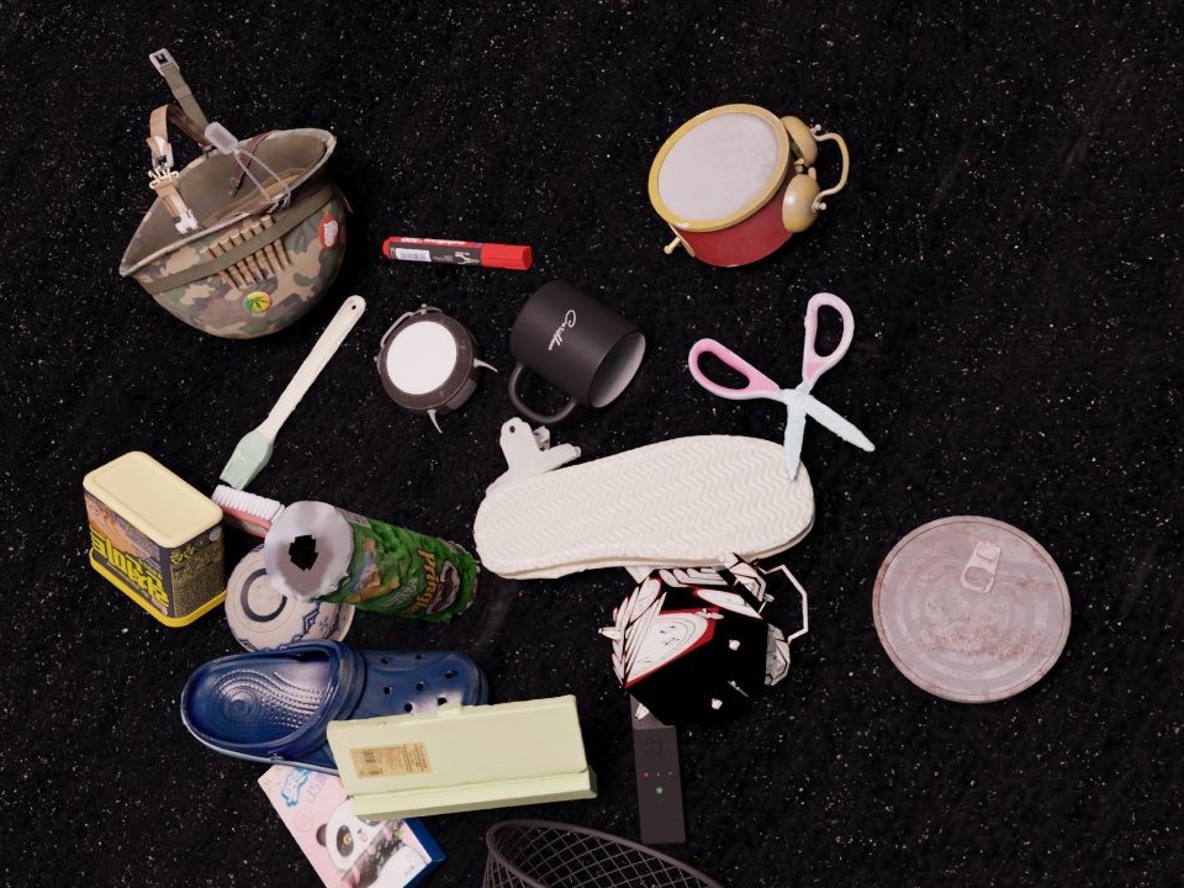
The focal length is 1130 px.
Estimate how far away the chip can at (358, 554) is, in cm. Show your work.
Edges: (263, 544), (478, 578)
Real size across the line of sight ≈ 16.9 cm
Apparent size = sqrt((478 - 263)^2 + (578 - 544)^2) = 218 px
Distance from the camera = focal length * real size / apparent size = 1130 * 16.9 / 218 = 87.6 cm
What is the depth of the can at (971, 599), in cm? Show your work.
Edges: (872, 610), (1071, 610)
Real size across the line of sight ≈ 14.3 cm
Apparent size = 1071 - 872 = 199 px
Distance from the camera = focal length * real size / apparent size = 1130 * 14.3 / 199 = 81.2 cm
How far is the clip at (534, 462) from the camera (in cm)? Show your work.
Edges: (486, 491), (581, 452)
Real size across the line of sight ≈ 8.7 cm
Apparent size = sqrt((581 - 486)^2 + (491 - 452)^2) = 103 px
Distance from the camera = focal length * real size / apparent size = 1130 * 8.7 / 103 = 95.4 cm
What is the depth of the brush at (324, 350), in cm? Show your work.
Edges: (366, 302), (228, 485)
Real size across the line of sight ≈ 21.8 cm
Apparent size = sqrt((366 - 228)^2 + (485 - 302)^2) = 229 px
Distance from the camera = focal length * real size / apparent size = 1130 * 21.8 / 229 = 107.6 cm
